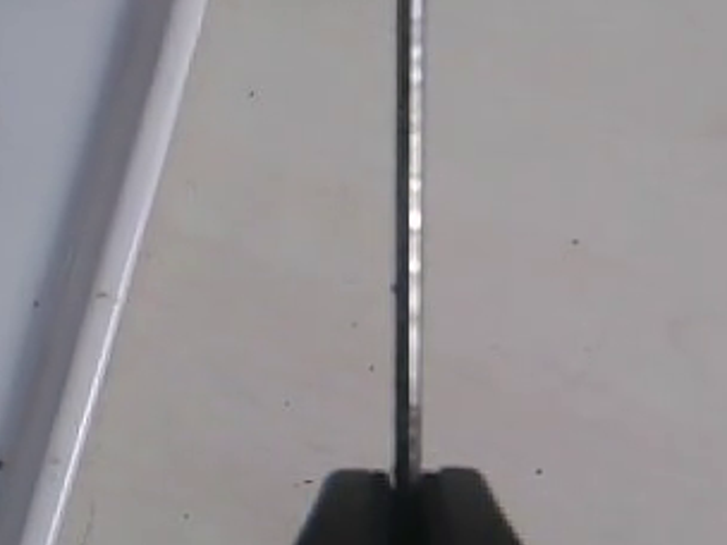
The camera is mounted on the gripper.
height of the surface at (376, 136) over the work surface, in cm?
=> 0.0 centimetres
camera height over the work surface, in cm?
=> 25.2 centimetres
